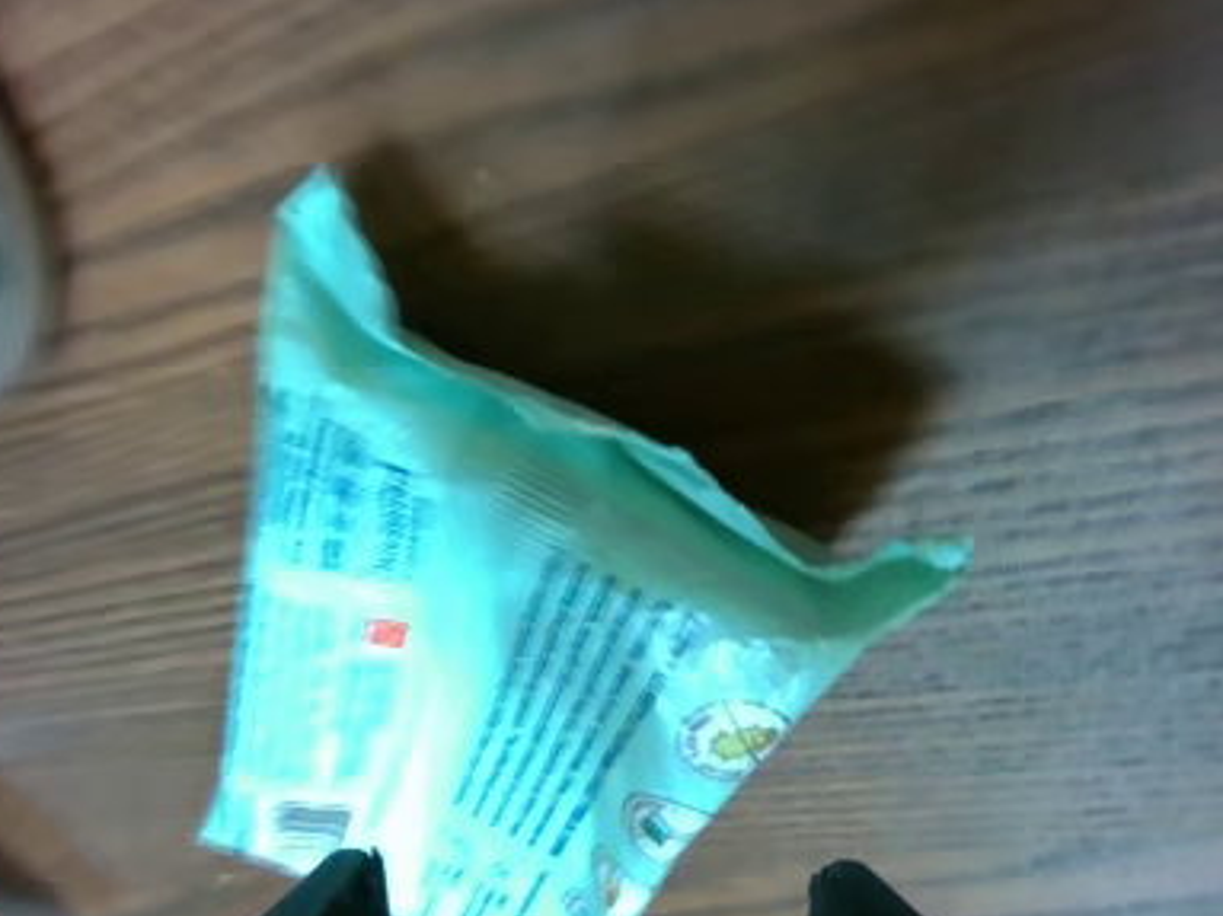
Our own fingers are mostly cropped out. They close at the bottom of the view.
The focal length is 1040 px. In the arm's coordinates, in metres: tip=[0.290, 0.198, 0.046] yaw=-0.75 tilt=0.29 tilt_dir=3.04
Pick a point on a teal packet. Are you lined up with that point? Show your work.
Teal packet: at (547, 639)
Spot straight below the gripper: (660, 715)
Gap right in the picture ≈ -0.013 m
Gap up in the picture ≈ 0.007 m
Picture right, in the arm's axes = (cos(yaw), sin(yaw)) = (cos(-0.75), sin(-0.75)) = (0.732, -0.682)
Picture up, in the arm's axes = (-sin(yaw), cos(yaw)) = (0.682, 0.732)
Move = gap right * picture right + gap up * picture up = -0.013 * (0.732, -0.682) + 0.007 * (0.682, 0.732) = (-0.005, 0.014) m
Goal = tip + move = (0.290, 0.198) + (-0.005, 0.014) = (0.285, 0.212) m
Distance to move = sqrt((-0.005)^2 + 0.014^2) = 0.015 m
Lined up (within 0.02 m)? 0.015 < 0.02, so yes
